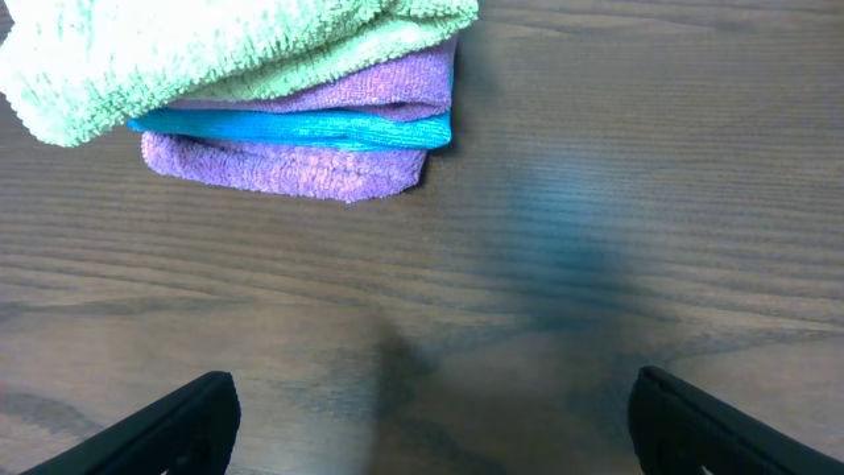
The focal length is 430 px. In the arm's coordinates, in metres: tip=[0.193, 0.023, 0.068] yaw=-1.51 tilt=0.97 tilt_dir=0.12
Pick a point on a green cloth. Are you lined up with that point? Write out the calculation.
Green cloth: pixel (103, 58)
Where the gripper would land, going straight down: (438, 425)
Gap right in the image ≈ -0.104 m
Gap up in the image ≈ 0.100 m
Image right, in the arm's axes = (cos(yaw), sin(yaw)) = (cos(-1.51), sin(-1.51)) = (0.061, -0.998)
Image up, in the arm's axes = (-sin(yaw), cos(yaw)) = (0.998, 0.061)
Move = gap right × image right + gap up × image up = -0.104 × (0.061, -0.998) + 0.100 × (0.998, 0.061) = (0.093, 0.110) m
New position = tip + move = (0.193, 0.023) + (0.093, 0.110) = (0.286, 0.133) m
Length of the move = √(0.093² + 0.110²) = 0.144 m
Lined up (within 0.02 m)? 0.144 ≥ 0.02, so no
